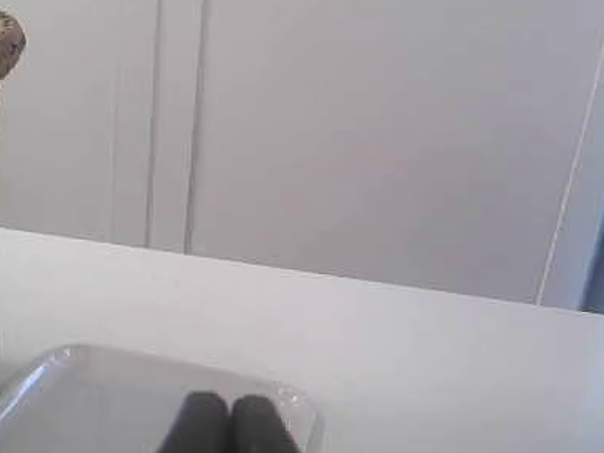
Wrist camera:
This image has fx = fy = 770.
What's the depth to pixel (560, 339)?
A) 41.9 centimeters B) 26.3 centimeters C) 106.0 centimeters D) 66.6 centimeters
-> D)
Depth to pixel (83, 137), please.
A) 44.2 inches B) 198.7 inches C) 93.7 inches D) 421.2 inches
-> A)
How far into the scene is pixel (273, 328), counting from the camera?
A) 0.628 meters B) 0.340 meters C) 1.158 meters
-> A)
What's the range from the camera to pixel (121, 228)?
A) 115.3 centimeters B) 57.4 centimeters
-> A)
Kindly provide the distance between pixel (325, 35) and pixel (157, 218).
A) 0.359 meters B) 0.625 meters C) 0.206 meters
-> A)
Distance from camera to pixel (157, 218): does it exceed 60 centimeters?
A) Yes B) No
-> A)
